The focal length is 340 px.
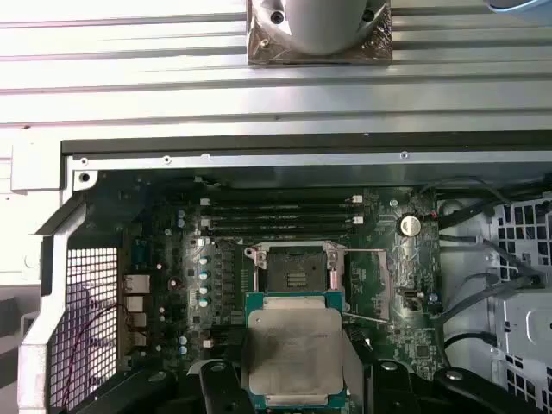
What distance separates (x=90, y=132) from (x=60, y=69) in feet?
0.26

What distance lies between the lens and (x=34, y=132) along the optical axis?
0.38m

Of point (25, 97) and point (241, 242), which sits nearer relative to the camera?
point (241, 242)

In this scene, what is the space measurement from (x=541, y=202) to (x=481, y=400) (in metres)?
0.26

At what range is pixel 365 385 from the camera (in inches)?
4.39

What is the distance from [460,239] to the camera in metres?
0.35

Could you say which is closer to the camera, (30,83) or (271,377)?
(271,377)

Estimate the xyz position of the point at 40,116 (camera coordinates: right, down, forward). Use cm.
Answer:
(-26.1, -10.6, 37.7)

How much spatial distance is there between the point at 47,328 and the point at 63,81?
0.970 ft

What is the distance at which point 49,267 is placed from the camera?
0.701 ft

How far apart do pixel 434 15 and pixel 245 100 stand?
233 mm

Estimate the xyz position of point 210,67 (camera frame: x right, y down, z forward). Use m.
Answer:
(-0.071, -0.160, 0.382)

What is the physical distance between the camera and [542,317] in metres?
0.25

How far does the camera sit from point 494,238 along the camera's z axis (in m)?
0.35

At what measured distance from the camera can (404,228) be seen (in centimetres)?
33.6

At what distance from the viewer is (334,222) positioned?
0.34 metres

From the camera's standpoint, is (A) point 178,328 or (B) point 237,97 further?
(B) point 237,97

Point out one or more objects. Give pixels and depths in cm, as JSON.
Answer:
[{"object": "cpu", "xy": [293, 349], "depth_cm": 16.3}, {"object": "green board", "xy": [405, 337], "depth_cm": 33.3}]
